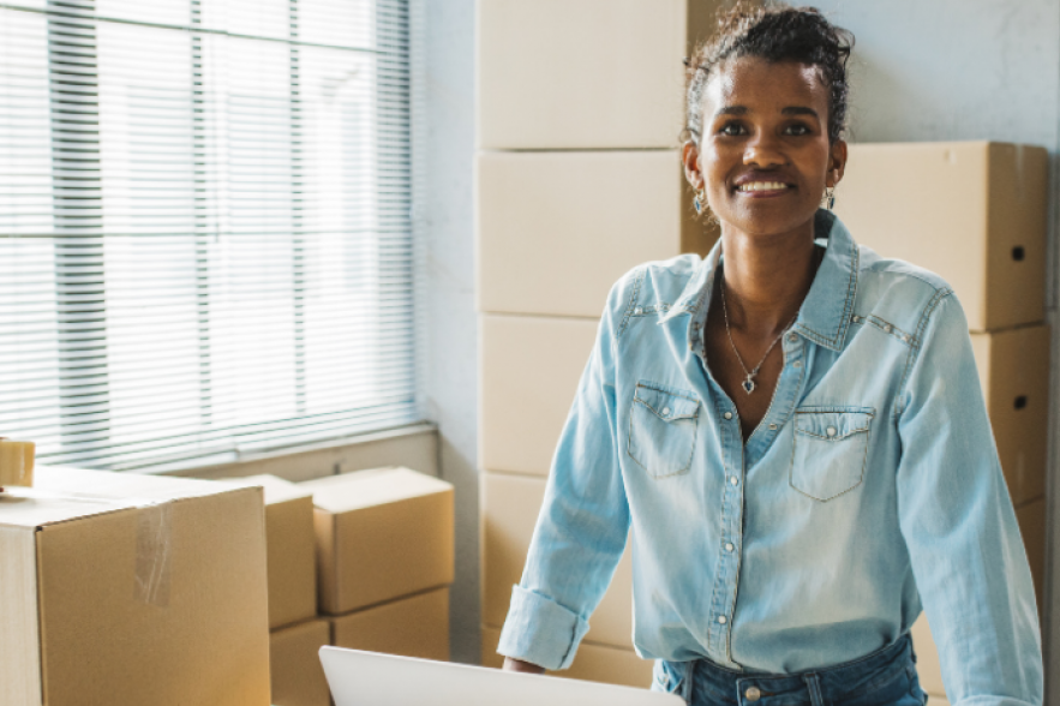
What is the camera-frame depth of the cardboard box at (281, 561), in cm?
327.3
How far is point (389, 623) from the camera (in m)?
3.650
